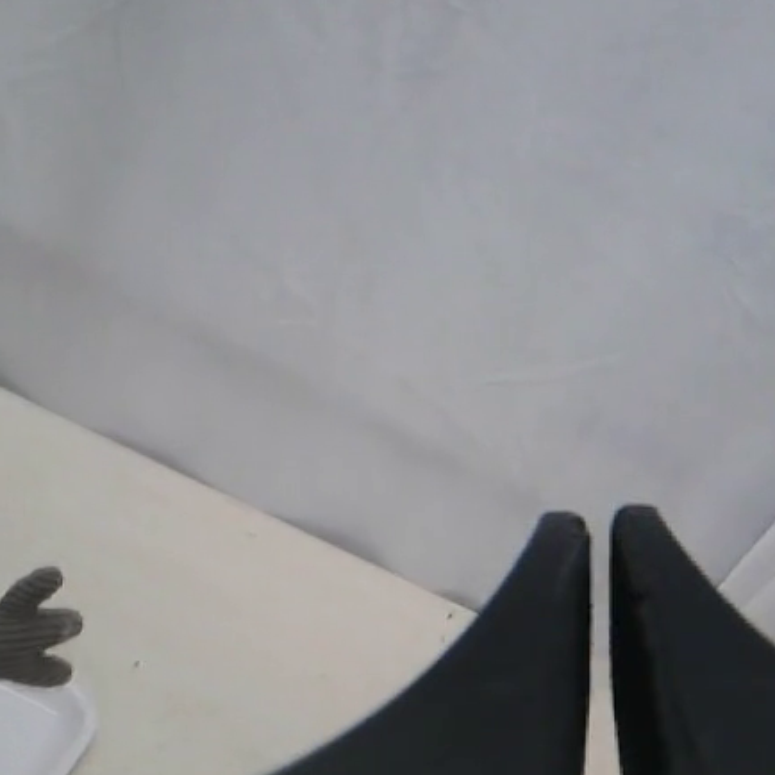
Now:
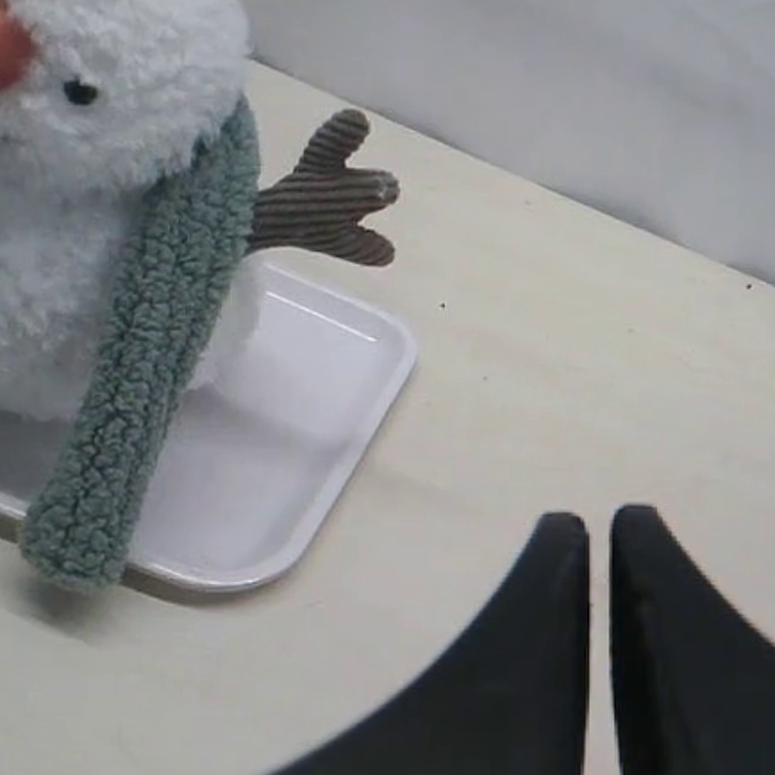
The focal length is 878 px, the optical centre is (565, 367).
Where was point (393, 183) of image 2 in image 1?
[79, 621]
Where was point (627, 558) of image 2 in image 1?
on the gripper
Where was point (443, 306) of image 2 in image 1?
[138, 664]
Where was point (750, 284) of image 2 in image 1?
[451, 613]
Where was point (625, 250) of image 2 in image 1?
[338, 583]
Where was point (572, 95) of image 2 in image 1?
[303, 443]
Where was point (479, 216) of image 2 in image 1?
[197, 556]
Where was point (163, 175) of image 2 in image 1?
out of view
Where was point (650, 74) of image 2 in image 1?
[373, 432]
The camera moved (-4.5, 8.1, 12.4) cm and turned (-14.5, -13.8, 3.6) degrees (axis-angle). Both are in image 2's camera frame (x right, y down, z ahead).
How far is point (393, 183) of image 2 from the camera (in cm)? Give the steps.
Match in image 1: (79, 621)
Lens distortion: small
With the camera's turn undone = (79, 621) rotated by (14.5, 13.8, -3.6) degrees = (349, 399)
Parallax in y = 399 - 183 = 216 px
Pixels from centre = 399 - 367 = 32 px
Depth = (focal length * move down - pixels from centre * move ahead) / parallax = (878 * 8.1 - 32 * 12.4) / 216 = (7111.8 - 396.8) / 216 = 6715 / 216 = 31.1 cm
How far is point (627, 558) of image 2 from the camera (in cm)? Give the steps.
Match in image 1: it moves with the camera, so can't triangulate
Depth by eye ~ 9.9 cm
